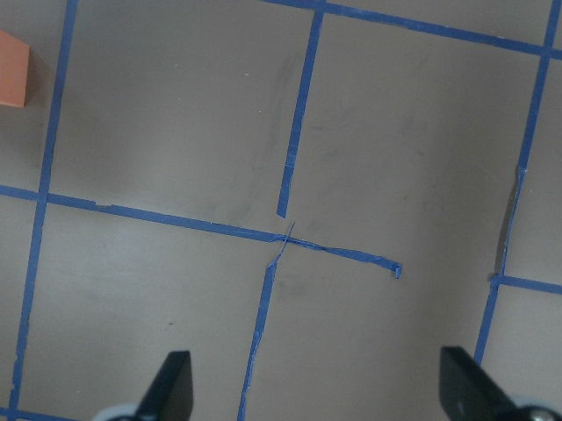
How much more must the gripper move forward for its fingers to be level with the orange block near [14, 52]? 244 mm
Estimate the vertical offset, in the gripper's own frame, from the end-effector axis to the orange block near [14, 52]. up by 186 mm
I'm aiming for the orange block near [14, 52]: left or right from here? left
